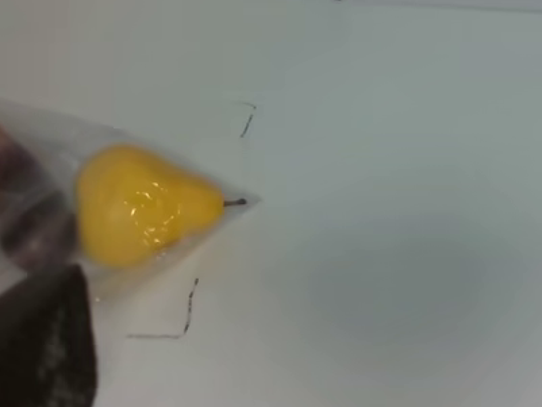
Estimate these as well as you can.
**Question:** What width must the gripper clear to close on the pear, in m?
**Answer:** 0.077m

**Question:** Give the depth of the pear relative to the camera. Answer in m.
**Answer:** 0.513m

